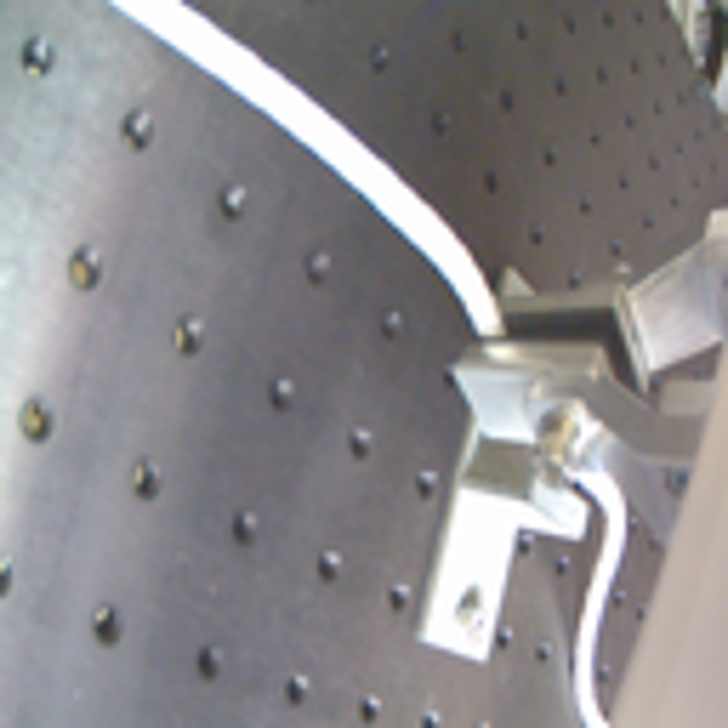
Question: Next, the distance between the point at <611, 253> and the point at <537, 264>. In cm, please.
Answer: 5.2cm

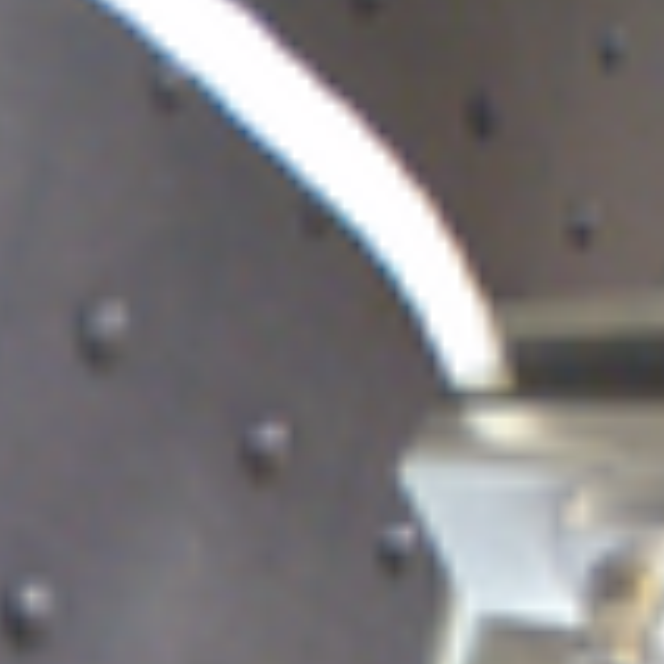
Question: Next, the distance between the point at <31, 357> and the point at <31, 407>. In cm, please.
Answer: 0.4cm

